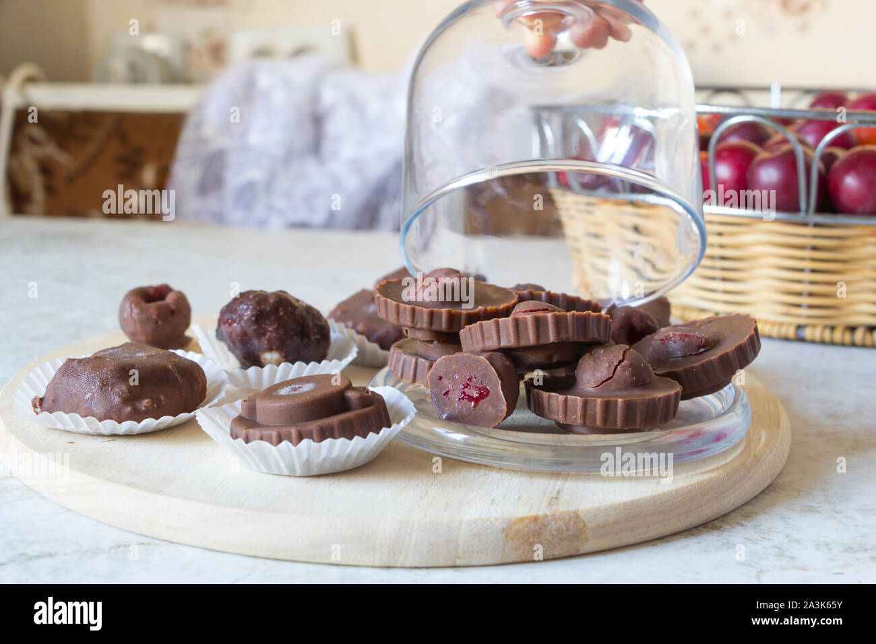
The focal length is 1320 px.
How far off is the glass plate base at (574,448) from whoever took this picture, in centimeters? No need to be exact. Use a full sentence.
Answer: The glass plate base at (574,448) lies at roughly 40 centimeters from the camera.
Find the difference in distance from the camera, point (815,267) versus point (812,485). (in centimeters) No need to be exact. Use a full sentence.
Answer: Relative to point (812,485), point (815,267) is further back by 14 centimeters.
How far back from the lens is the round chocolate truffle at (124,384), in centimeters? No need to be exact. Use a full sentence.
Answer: From the look of it, the round chocolate truffle at (124,384) is 42 centimeters from the camera.
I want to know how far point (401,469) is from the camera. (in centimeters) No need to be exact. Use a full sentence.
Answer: Relative to the camera, point (401,469) sits at a depth of 40 centimeters.
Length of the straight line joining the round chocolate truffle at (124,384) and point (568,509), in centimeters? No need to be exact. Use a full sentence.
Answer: The round chocolate truffle at (124,384) and point (568,509) sit about 15 centimeters from each other.
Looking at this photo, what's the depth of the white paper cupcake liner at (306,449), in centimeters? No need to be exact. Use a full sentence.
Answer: The z-distance from the camera to the white paper cupcake liner at (306,449) is 39 centimeters.
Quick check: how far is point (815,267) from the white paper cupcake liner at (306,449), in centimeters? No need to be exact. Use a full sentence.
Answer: Between point (815,267) and the white paper cupcake liner at (306,449), the distance is 27 centimeters.
